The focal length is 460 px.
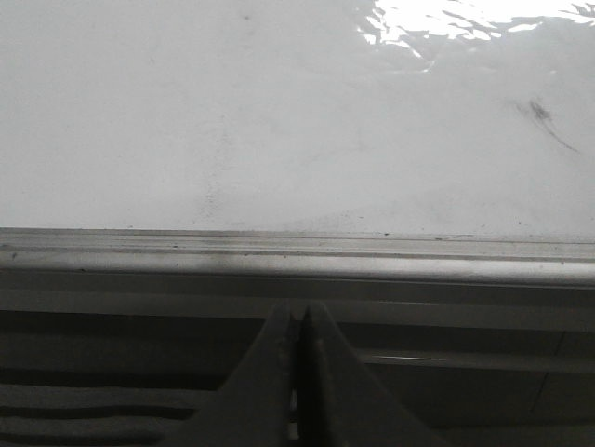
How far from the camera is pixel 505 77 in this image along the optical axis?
0.697ft

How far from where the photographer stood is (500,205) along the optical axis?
207 mm

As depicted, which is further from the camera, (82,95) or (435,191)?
(82,95)

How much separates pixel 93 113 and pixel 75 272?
0.260 ft

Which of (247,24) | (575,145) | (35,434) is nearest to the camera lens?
(575,145)

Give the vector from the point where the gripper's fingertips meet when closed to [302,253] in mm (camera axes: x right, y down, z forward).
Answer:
(3, -10, 95)

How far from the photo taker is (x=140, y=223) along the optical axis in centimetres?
22.4

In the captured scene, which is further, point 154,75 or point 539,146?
point 154,75

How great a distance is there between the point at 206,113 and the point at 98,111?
0.056 meters

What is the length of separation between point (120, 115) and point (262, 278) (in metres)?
0.109

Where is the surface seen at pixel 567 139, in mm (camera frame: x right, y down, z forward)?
(120, -29, 206)

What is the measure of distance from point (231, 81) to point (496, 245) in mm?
146

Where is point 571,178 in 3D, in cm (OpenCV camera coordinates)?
(12.1, -1.2, 20.5)

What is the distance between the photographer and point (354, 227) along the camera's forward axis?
0.213m

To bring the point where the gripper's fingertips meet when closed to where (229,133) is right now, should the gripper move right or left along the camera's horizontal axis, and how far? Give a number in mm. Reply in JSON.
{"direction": "left", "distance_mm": 33}

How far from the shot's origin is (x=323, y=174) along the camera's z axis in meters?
0.217

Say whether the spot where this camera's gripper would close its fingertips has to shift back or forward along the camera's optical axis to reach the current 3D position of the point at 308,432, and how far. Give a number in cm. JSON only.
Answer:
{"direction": "back", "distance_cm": 2.8}

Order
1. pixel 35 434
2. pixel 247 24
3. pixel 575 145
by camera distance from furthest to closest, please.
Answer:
pixel 35 434 → pixel 247 24 → pixel 575 145

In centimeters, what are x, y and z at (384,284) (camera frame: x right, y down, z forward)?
(3.9, 3.6, 20.6)

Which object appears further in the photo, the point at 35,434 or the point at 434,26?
the point at 35,434

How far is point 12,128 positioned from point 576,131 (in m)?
0.271

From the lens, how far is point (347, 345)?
0.090 metres

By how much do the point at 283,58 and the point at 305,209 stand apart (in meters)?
0.075

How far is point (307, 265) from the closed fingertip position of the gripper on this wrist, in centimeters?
9.3

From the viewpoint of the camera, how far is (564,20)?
0.212 meters

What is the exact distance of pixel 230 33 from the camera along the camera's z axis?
0.751 feet

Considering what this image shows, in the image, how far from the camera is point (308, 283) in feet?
0.687
